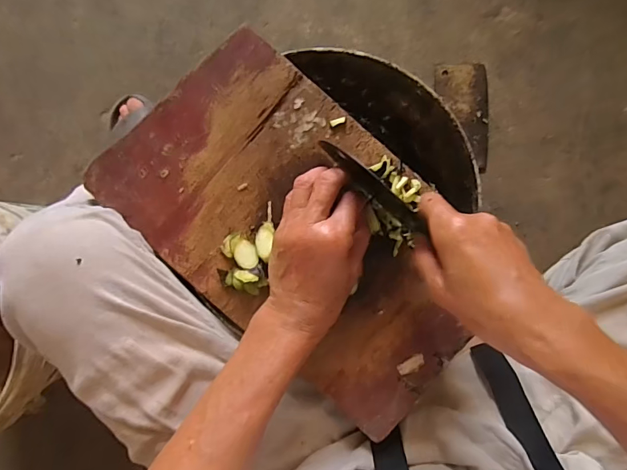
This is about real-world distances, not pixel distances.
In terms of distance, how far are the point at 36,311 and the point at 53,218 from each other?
7.0 cm

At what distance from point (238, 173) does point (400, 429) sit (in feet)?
1.01

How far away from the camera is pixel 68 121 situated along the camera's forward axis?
0.77 m

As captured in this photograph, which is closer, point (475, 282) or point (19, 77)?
point (475, 282)

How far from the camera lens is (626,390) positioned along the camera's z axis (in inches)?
8.89

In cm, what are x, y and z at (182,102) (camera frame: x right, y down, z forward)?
(-11.7, -11.9, 39.2)

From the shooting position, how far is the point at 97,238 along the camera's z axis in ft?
1.13

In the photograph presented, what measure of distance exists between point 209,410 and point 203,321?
0.292 ft

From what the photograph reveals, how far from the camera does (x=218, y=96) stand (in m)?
0.39

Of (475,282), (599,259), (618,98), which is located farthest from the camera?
(618,98)

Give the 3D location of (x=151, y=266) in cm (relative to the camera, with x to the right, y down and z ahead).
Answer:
(-13.8, 2.7, 37.4)

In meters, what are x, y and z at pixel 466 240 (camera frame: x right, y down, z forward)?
(0.103, 0.004, 0.280)

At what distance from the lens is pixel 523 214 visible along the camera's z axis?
78.2cm

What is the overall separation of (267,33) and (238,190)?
1.556 ft

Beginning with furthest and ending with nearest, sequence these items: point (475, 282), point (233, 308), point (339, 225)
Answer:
point (233, 308), point (339, 225), point (475, 282)

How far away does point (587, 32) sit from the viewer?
0.71m

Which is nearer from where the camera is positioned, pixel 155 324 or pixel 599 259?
pixel 155 324

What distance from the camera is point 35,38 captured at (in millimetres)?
762

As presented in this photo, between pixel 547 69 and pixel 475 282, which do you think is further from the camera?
pixel 547 69

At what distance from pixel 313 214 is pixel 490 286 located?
0.14m

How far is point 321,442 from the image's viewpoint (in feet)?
1.36

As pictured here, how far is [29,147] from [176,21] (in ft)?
1.11

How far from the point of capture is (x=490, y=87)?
74.6 cm
